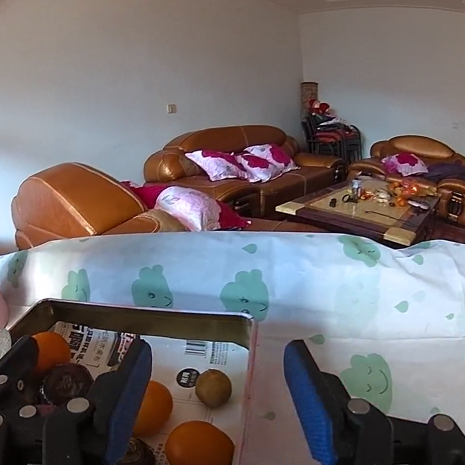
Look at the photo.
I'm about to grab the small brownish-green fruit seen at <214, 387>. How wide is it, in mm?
27 mm
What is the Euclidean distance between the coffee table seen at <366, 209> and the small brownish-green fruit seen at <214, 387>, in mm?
1668 mm
